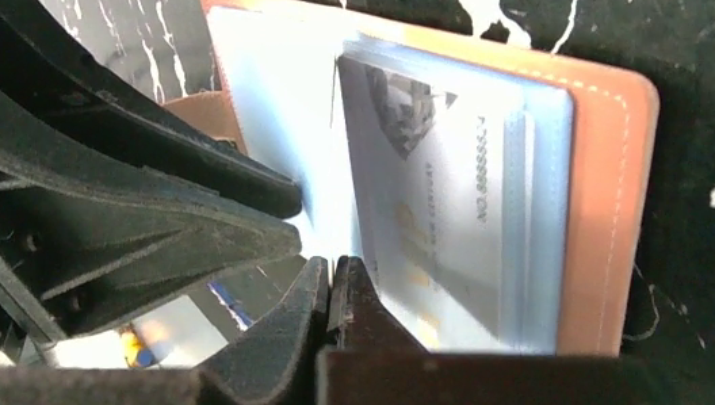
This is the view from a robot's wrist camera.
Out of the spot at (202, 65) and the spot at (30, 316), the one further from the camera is the spot at (202, 65).
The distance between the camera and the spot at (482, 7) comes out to 11.8 centimeters.
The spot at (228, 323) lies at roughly 39.7 centimeters from the camera.
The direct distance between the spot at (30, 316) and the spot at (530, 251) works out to 14.1 centimeters.
